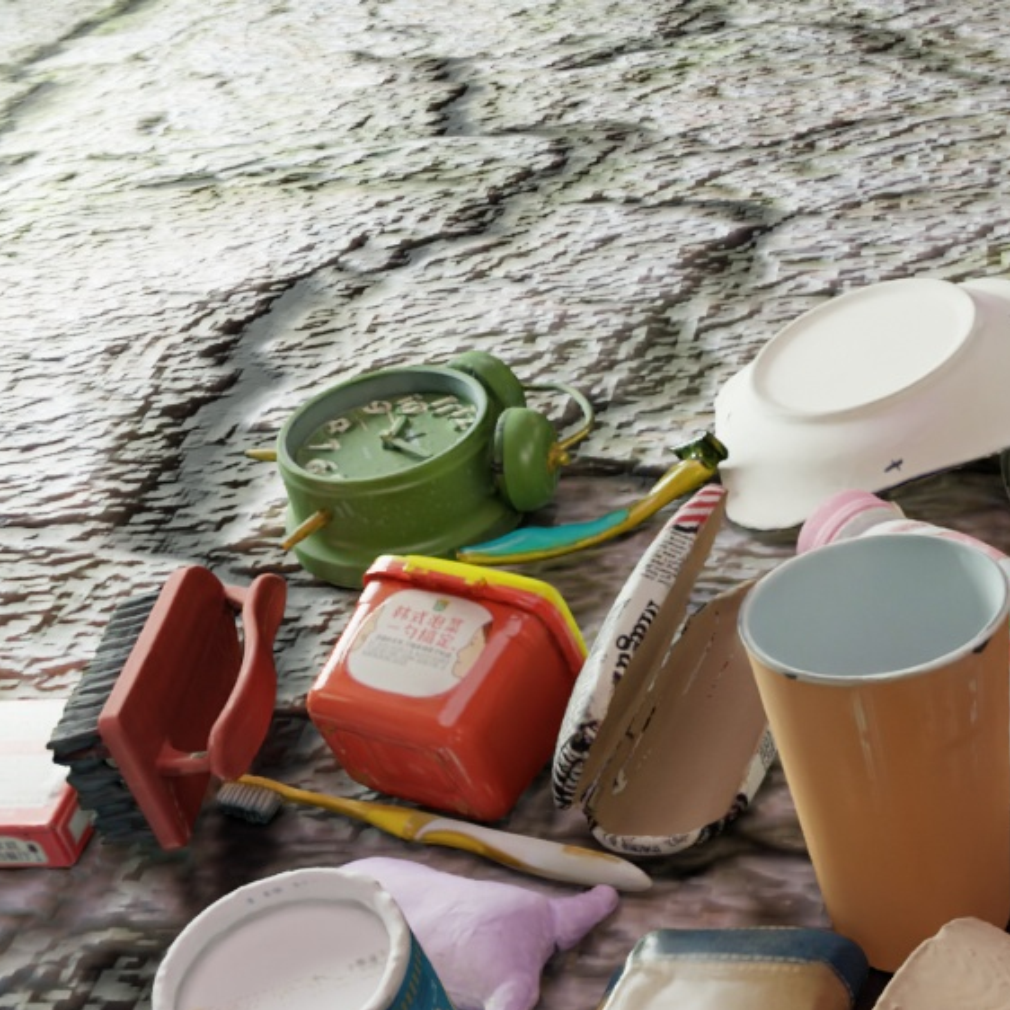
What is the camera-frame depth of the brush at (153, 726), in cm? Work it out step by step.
Edges: (272, 573), (125, 840)
True size parallel to the image plane ≈ 12.3 cm
Size in pixels = √((272 − 125)² + (840 − 573)²) = 305 px
Focal length ≈ 1650 px
Depth = focal length × true size / size in pixels = 1650 × 12.3 / 305 = 66.5 cm
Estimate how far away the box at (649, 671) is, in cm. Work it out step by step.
Edges: (721, 485), (570, 809)
True size parallel to the image plane ≈ 13.4 cm
Size in pixels = √((721 − 570)² + (809 − 485)²) = 357 px
Depth = focal length × true size / size in pixels = 1650 × 13.4 / 357 = 61.9 cm
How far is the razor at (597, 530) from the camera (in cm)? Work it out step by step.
Edges: (471, 563), (724, 444)
True size parallel to the image plane ≈ 12.7 cm
Size in pixels = √((724 − 471)² + (563 − 444)²) = 280 px
Depth = focal length × true size / size in pixels = 1650 × 12.7 / 280 = 74.8 cm
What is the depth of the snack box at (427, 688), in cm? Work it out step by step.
Edges: (487, 567), (407, 801)
True size parallel to the image plane ≈ 9.5 cm
Size in pixels = √((487 − 407)² + (801 − 567)²) = 247 px
Depth = focal length × true size / size in pixels = 1650 × 9.5 / 247 = 63.5 cm
